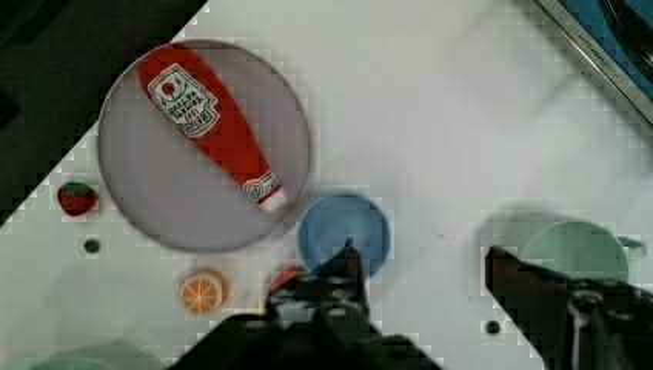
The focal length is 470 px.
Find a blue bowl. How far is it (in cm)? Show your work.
Pixel: (344, 232)
Endpoints: (298, 226), (390, 240)
Span in the image = sqrt((390 - 298)^2 + (240 - 226)^2) = 93 px
Physical span: about 10.6 cm
Distance from the camera = focal length * physical span / span in the image = 470 * 10.6 / 93 = 53.6 cm
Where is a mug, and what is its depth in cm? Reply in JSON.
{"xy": [575, 250], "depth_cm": 55.8}
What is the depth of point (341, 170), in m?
0.550
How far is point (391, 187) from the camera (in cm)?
55.1
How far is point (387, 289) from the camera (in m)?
0.558
